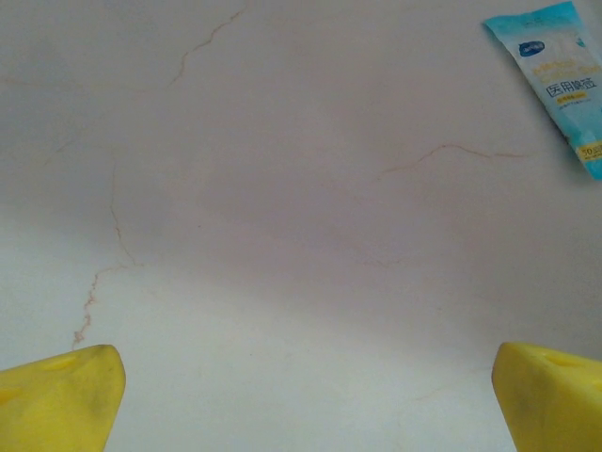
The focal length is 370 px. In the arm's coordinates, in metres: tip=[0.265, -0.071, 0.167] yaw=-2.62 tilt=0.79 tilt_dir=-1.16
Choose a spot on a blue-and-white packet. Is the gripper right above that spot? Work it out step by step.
Blue-and-white packet: at (557, 79)
Where the gripper would land: (280, 359)
Offset right in the image ~ 0.233 m
Offset up in the image ~ 0.223 m
Image right, in the arm's axes = (cos(yaw), sin(yaw)) = (cos(-2.62), sin(-2.62)) = (-0.867, -0.498)
Image up, in the arm's axes = (-sin(yaw), cos(yaw)) = (0.498, -0.867)
Move = offset right * image right + offset up * image up = 0.233 * (-0.867, -0.498) + 0.223 * (0.498, -0.867) = (-0.091, -0.309) m
New position = tip + move = (0.265, -0.071) + (-0.091, -0.309) = (0.174, -0.380) m
Length of the move = sqrt((-0.091)**2 + (-0.309)**2) = 0.322 m
Lined up (within 0.02 m)? 0.322 >= 0.02, so no
